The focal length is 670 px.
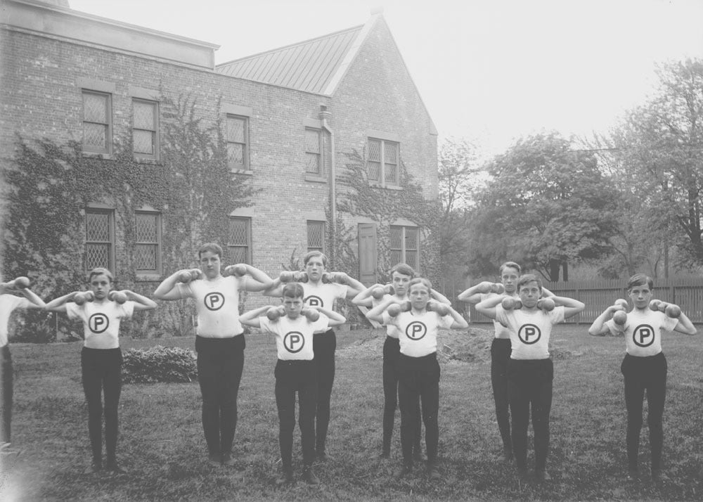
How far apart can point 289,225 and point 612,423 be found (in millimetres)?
14824

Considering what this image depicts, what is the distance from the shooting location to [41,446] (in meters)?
7.59

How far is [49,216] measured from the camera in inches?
678

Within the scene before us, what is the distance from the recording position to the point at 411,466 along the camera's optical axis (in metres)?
6.47

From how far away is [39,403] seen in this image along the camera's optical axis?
9844 millimetres

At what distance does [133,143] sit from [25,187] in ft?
10.4

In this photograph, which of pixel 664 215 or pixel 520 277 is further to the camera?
pixel 664 215

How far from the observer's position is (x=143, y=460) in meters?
7.05

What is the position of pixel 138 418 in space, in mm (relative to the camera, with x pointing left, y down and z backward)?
(2846, 2244, -9000)

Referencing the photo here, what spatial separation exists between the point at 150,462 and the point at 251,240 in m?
14.5

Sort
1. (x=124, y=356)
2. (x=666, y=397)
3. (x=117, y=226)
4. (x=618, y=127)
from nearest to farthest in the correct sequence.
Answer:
1. (x=666, y=397)
2. (x=124, y=356)
3. (x=117, y=226)
4. (x=618, y=127)

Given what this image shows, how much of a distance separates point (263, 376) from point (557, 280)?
30.3m

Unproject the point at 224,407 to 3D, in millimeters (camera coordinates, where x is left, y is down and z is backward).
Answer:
(1259, 1552, -6672)

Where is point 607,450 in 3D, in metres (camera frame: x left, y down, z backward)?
(-2.82, 2.19, -7.40)

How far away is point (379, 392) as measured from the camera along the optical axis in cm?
1096

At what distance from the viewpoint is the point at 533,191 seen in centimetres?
3831

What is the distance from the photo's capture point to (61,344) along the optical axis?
1608cm

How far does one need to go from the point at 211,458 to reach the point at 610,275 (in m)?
45.2

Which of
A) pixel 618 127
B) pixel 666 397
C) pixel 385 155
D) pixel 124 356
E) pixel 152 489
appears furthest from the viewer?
pixel 618 127

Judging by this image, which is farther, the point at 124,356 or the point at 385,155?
the point at 385,155

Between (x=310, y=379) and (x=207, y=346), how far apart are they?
3.60 ft

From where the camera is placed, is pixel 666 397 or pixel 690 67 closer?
pixel 666 397

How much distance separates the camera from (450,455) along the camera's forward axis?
7.19 metres
